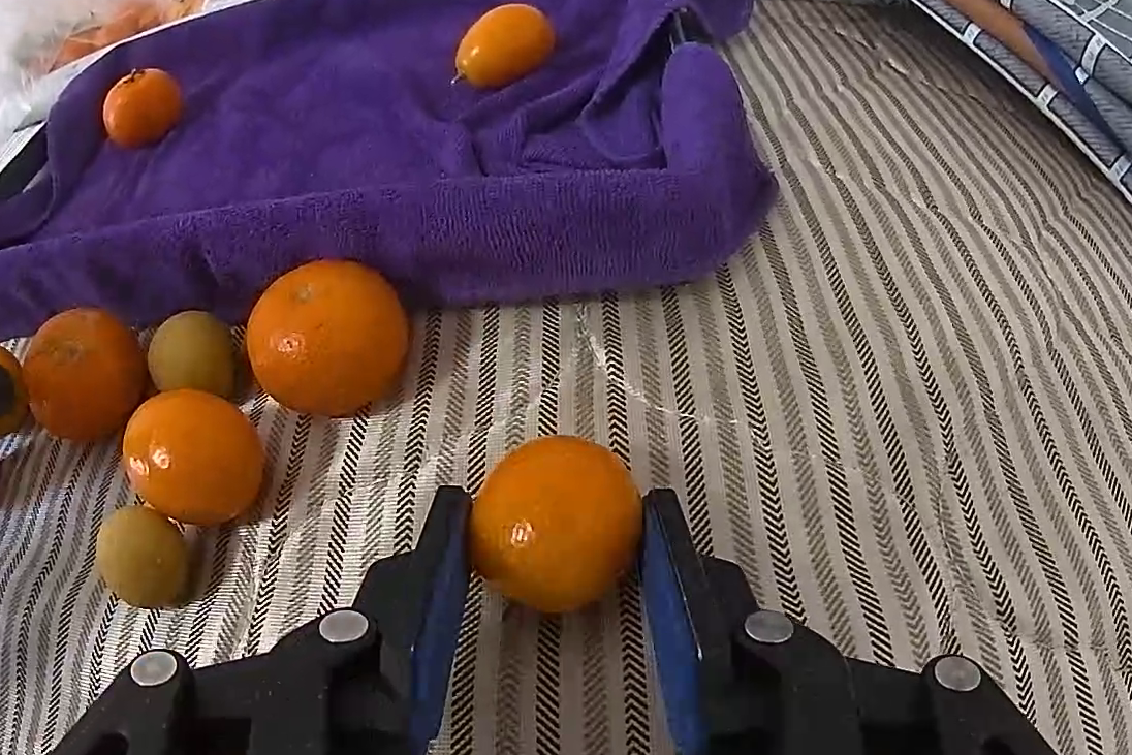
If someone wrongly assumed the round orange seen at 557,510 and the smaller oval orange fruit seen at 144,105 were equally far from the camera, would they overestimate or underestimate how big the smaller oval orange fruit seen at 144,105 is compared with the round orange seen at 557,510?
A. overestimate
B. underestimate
B
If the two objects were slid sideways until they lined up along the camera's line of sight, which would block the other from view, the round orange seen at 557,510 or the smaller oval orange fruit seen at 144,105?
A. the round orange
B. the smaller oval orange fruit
A
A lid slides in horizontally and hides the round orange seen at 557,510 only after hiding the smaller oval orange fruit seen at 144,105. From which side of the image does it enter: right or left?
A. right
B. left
B
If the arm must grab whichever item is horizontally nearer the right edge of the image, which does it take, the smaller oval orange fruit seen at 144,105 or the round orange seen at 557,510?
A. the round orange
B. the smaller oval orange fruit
A
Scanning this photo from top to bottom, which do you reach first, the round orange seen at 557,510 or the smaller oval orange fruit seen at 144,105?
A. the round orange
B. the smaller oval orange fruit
B
